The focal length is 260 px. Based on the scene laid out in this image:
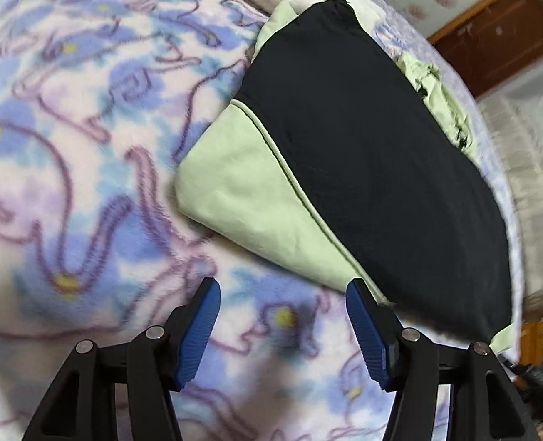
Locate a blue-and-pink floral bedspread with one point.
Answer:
(52, 144)

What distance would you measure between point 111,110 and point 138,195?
56 millimetres

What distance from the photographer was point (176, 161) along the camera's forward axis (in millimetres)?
128

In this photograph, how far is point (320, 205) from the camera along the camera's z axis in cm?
14.1

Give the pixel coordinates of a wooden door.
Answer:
(497,45)

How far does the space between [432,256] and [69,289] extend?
0.242 meters

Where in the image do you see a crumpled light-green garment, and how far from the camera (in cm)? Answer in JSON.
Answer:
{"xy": [443, 99], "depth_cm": 37.0}

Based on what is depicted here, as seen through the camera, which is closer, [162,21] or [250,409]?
[250,409]

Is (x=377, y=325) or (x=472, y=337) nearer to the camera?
(x=377, y=325)

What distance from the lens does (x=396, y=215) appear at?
6.70 inches

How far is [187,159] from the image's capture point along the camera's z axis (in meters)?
0.115

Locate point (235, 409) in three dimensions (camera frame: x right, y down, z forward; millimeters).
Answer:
(-19, 93, 101)

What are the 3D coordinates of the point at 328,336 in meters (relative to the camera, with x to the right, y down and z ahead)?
(0.033, 0.069, 0.138)

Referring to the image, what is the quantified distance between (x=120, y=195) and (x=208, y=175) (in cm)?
4.4

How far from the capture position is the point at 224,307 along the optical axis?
117 millimetres

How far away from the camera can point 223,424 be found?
0.095 metres

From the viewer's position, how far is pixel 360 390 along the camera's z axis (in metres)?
0.135

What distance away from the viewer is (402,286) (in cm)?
15.5

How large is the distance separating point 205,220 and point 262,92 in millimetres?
83

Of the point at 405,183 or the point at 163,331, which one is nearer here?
the point at 163,331
